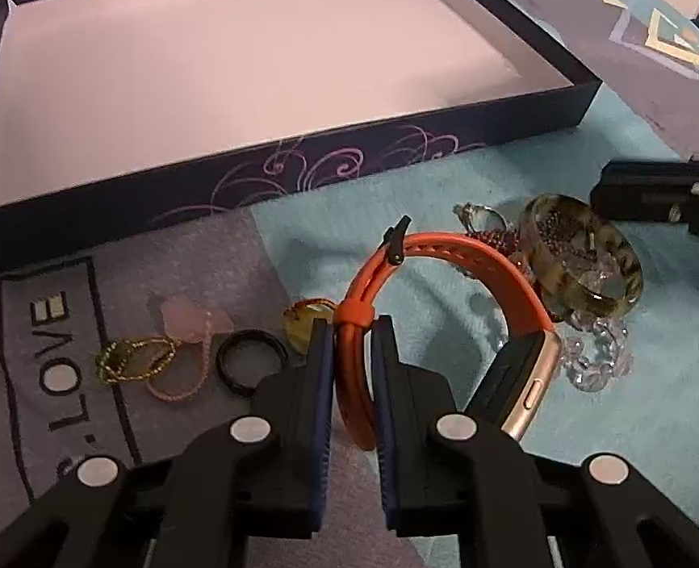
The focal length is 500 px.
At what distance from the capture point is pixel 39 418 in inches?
5.04

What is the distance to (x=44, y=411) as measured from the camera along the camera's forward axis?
0.13 metres

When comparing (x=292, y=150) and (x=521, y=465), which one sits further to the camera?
(x=292, y=150)

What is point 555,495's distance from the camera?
0.233 feet

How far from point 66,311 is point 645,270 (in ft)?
0.78

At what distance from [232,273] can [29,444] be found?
0.09 metres

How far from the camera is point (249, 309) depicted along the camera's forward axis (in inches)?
6.42

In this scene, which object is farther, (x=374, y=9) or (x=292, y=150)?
(x=374, y=9)

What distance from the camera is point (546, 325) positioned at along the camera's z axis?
0.14m

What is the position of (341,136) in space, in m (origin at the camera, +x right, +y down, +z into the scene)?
(-0.003, -0.053, 0.173)

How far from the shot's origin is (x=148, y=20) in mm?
240

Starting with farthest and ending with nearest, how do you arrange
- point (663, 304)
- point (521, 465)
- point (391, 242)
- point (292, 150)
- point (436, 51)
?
point (436, 51)
point (663, 304)
point (292, 150)
point (391, 242)
point (521, 465)

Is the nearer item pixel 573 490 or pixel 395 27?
pixel 573 490

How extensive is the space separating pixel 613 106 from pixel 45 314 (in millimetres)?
324

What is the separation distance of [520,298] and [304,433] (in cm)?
8.5

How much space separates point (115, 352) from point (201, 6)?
8.59 inches

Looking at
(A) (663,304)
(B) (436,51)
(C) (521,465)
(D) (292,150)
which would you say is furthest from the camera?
(B) (436,51)

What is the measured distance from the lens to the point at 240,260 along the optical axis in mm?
172

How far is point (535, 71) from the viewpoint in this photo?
26.2cm

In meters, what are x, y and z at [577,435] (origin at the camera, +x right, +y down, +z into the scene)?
(0.078, 0.055, 0.155)

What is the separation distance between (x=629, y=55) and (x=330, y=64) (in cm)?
25.5

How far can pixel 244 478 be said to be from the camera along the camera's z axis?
0.242 ft

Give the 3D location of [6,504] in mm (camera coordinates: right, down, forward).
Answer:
(-99, 70, 111)
